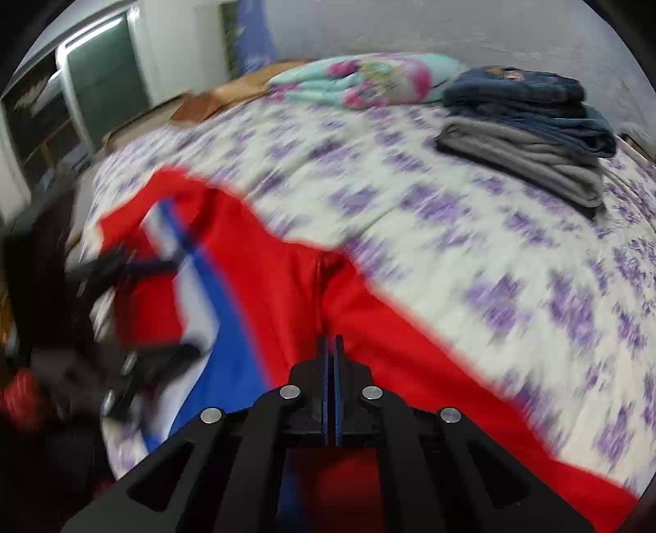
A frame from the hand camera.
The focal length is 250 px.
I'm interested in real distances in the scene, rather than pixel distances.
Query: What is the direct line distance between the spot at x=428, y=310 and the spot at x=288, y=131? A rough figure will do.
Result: 14 in
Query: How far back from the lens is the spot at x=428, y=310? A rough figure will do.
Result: 6 in
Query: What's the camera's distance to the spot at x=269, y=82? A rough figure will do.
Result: 23 in
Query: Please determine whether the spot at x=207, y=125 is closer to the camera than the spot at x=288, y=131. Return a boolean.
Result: false
